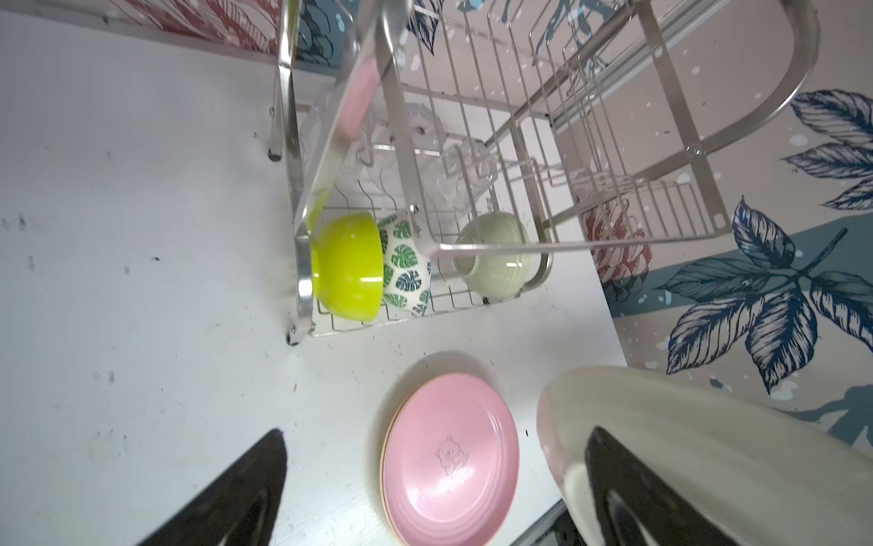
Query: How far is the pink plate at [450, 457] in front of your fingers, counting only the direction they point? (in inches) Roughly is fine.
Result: 8
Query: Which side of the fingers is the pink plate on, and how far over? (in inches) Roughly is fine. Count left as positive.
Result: -1
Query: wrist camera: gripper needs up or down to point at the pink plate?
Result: down
